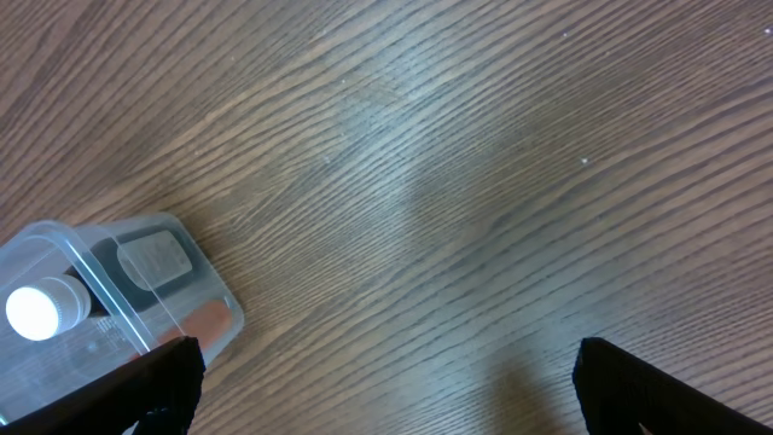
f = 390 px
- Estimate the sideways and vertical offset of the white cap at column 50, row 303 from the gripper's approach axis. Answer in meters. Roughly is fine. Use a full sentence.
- In the tool frame, pointing the fingers straight at the white cap at column 50, row 303 calls for a shift of 0.17 m left and 0.05 m down.
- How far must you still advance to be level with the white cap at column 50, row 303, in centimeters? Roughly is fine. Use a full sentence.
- The white cap at column 50, row 303 lies ahead of the gripper tips, along the gripper axis, by 9 cm.
